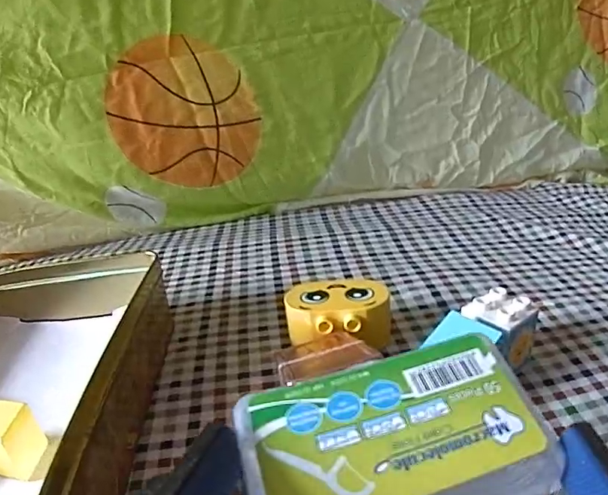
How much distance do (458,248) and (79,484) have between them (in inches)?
13.90

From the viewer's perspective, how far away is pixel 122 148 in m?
0.431

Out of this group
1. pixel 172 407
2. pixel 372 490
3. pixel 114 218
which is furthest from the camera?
pixel 114 218

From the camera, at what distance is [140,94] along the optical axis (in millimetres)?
416

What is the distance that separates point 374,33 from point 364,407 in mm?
427

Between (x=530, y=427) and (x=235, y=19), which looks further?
(x=235, y=19)

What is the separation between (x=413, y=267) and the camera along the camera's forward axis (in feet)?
1.206

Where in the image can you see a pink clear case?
[329, 355]

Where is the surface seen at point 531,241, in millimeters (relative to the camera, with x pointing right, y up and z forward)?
(215, 10, 402)

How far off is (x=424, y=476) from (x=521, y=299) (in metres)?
0.163

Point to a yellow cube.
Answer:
(9, 440)

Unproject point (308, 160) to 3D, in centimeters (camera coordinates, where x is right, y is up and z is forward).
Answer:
(0.3, 9.1, 47.9)

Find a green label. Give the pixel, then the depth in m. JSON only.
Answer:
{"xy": [389, 438], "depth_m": 0.103}

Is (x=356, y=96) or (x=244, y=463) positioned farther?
(x=356, y=96)

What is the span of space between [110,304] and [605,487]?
324mm

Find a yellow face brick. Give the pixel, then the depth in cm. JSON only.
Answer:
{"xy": [338, 310], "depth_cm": 25.6}

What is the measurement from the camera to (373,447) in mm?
101

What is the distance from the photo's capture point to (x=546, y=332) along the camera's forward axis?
262 mm

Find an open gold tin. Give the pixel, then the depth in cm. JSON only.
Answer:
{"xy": [141, 318], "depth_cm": 25.1}

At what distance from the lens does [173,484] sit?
3.33 inches

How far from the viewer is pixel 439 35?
1.489 ft

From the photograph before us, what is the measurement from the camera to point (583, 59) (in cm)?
49.0
